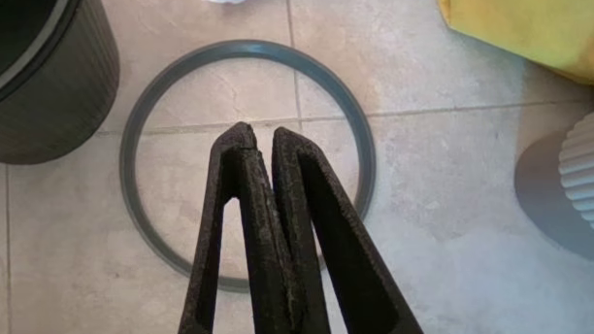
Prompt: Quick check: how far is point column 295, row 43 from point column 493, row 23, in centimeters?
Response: 19.2 cm.

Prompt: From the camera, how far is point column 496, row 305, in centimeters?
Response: 63.9 cm.

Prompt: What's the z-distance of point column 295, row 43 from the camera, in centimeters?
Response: 65.5 cm.

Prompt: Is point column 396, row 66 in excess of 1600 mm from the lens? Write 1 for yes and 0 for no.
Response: 0

